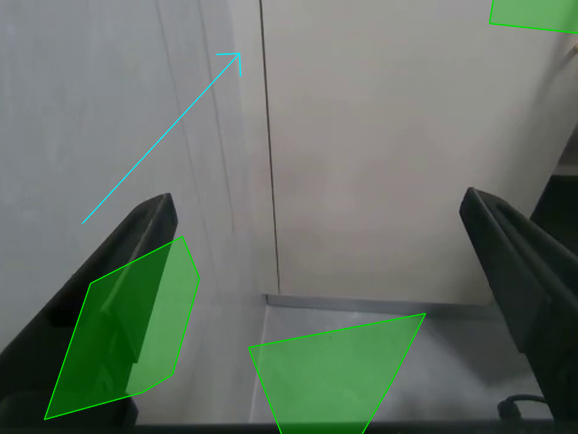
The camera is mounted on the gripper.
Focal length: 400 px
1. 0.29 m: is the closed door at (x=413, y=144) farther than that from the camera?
yep
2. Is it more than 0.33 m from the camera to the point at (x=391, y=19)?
yep
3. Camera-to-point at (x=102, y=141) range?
0.195 m
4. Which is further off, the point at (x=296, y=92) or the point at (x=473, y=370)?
the point at (x=473, y=370)
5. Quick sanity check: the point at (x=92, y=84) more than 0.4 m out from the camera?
nope
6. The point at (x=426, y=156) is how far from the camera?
0.539 m
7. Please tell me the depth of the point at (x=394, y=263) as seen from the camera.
0.692 m
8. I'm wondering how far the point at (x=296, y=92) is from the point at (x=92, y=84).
0.349 m
